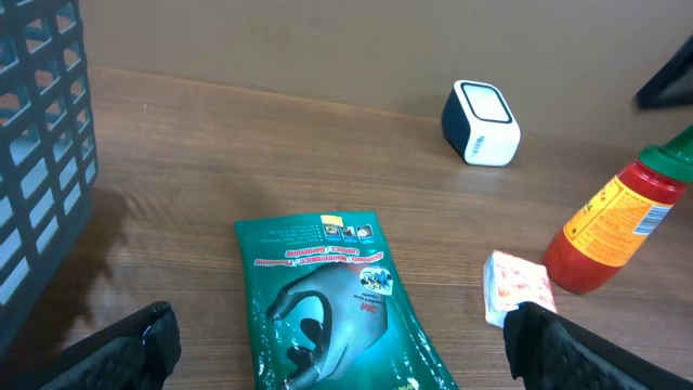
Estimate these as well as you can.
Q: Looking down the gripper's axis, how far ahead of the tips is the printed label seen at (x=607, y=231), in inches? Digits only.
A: 7.6
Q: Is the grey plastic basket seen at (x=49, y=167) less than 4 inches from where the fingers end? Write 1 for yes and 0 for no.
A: 0
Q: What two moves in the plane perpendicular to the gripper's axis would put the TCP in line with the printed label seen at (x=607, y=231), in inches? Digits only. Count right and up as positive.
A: (9.1, -3.6)
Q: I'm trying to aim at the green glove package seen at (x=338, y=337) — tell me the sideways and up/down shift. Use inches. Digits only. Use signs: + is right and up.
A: (-0.3, -4.9)
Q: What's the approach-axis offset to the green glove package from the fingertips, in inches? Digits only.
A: 4.1
